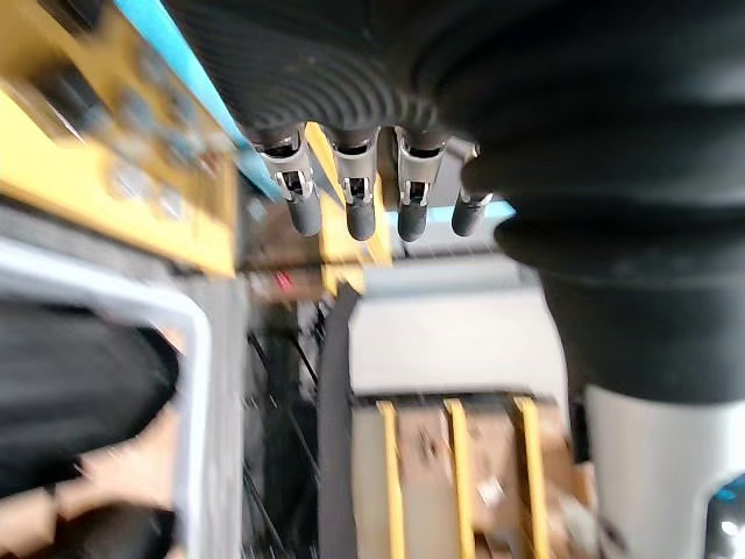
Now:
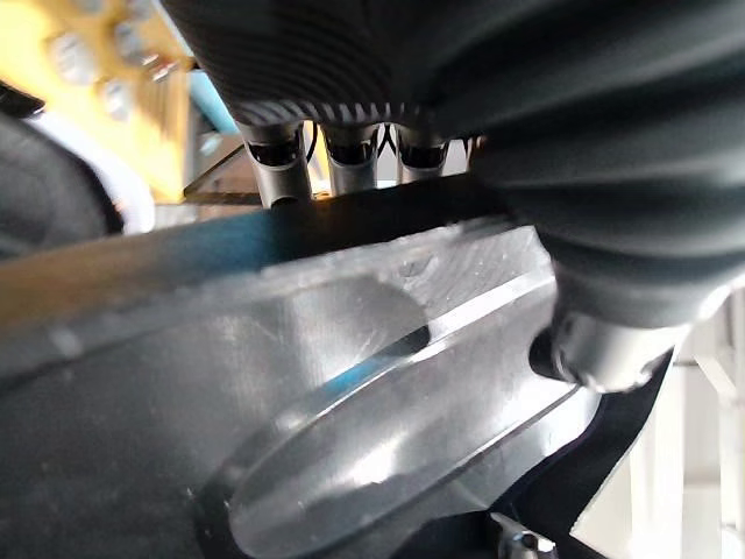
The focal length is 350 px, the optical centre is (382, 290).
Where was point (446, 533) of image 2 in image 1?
out of view
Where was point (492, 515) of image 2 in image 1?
out of view
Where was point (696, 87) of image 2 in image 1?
on the gripper
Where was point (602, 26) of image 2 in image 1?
on the gripper
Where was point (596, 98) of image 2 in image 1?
on the gripper
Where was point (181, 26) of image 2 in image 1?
on the gripper
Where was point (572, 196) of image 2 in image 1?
on the gripper
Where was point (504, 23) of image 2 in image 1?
on the gripper
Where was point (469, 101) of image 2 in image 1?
on the gripper
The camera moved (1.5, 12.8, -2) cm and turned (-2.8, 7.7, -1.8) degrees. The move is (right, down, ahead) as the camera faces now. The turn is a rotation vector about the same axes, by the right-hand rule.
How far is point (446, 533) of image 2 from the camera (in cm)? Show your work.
In image 1: out of view, so can't triangulate
Depth ≈ 13.8 cm
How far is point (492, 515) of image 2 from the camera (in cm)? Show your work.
In image 1: out of view, so can't triangulate
Depth ≈ 15.1 cm
